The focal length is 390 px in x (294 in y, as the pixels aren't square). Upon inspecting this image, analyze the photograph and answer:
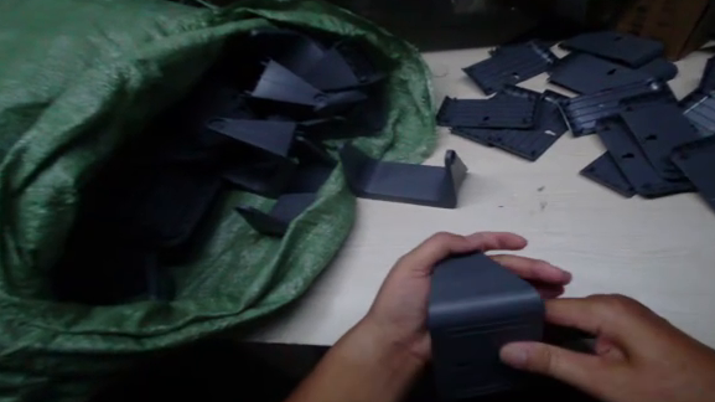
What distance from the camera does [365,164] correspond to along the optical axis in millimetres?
504

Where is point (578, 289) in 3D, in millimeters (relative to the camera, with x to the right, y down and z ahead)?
(217, 116, 361)

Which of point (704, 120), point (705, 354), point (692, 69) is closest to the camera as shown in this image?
point (705, 354)

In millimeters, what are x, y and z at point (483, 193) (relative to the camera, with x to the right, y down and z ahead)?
(156, -13, 469)

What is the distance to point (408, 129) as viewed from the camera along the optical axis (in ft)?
1.846

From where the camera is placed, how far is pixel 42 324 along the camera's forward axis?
32.7 cm

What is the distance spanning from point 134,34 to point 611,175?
557 mm

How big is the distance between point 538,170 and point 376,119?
0.255 metres

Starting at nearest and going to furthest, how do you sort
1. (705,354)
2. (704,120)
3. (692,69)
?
(705,354), (704,120), (692,69)

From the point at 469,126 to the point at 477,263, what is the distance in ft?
1.076

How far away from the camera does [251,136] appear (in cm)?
44.9

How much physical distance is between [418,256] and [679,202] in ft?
1.087

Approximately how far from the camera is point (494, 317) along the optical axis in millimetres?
241

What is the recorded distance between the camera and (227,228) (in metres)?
0.545

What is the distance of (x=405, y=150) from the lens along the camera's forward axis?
21.28 inches

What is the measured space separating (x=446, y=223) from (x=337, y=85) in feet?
0.895

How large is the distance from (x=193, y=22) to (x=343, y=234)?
348mm

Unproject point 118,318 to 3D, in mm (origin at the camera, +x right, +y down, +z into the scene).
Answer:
(-184, 122, 350)

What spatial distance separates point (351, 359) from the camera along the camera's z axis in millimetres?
273

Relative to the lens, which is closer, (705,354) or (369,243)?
(705,354)

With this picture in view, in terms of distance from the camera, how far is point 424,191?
48.4cm

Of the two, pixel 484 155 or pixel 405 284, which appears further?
pixel 484 155
